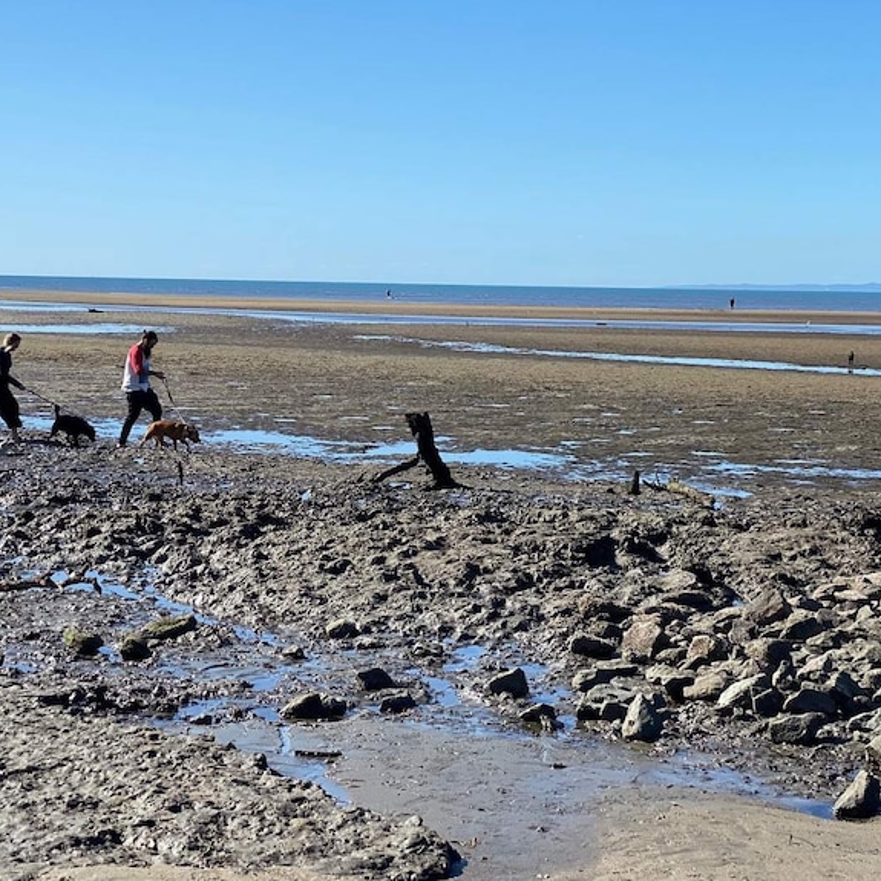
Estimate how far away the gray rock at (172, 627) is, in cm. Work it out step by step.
Edges: (140, 632), (198, 622)
Real size ≈ 37.3 cm
Apparent size = √((198 − 140)² + (632 − 622)²) = 59 px
Focal length ≈ 1350 px
Distance from the camera = focal length × real size ÷ apparent size = 1350 × 37.3 ÷ 59 = 853.5 cm
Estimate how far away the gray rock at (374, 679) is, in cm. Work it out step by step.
Edges: (357, 682), (391, 676)
Real size ≈ 19.4 cm
Apparent size = √((391 − 357)² + (682 − 676)²) = 35 px
Distance from the camera = focal length × real size ÷ apparent size = 1350 × 19.4 ÷ 35 = 748.3 cm
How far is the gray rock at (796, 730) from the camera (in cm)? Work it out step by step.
Edges: (767, 729), (824, 725)
Real size ≈ 28.8 cm
Apparent size = √((824 − 767)² + (729 − 725)²) = 57 px
Distance from the camera = focal length × real size ÷ apparent size = 1350 × 28.8 ÷ 57 = 682.1 cm
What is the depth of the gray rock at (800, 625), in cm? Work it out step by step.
Edges: (781, 627), (826, 627)
Real size ≈ 27.7 cm
Apparent size = 826 − 781 = 45 px
Distance from the camera = focal length × real size ÷ apparent size = 1350 × 27.7 ÷ 45 = 831.0 cm
